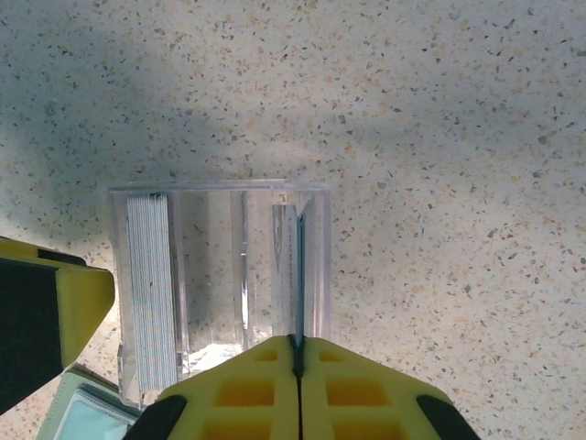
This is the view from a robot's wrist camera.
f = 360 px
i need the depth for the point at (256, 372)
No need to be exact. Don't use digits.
seven centimetres
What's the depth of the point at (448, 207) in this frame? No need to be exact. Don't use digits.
nineteen centimetres
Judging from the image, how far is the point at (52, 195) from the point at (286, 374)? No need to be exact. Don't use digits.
twenty centimetres
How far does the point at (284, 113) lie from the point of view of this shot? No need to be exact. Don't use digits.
nineteen centimetres
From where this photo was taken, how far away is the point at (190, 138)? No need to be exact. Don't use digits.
twenty centimetres
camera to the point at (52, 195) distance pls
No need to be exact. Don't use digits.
twenty-one centimetres
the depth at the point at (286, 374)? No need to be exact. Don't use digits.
seven centimetres
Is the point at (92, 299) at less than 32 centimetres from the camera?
yes
